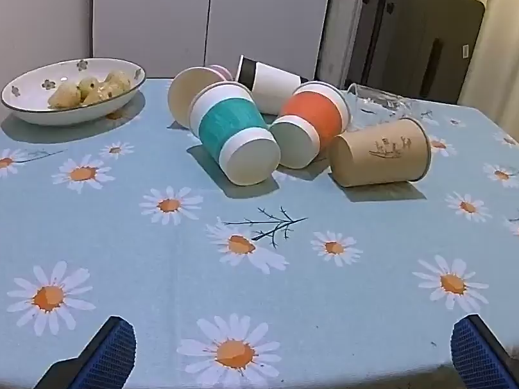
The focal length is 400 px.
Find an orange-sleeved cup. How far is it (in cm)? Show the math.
Position in the image: (317, 112)
Edges: (285, 102), (328, 145)
Size in pixels = √((328 − 285)² + (145 − 102)²) = 61 px
Real size ≈ 6.5 cm
Depth = focal length × real size / size in pixels = 400 × 6.5 / 61 = 42.6 cm
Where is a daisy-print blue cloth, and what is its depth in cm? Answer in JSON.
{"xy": [292, 309], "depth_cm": 26.2}
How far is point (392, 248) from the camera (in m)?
0.33
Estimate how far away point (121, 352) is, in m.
0.10
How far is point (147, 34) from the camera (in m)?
1.48
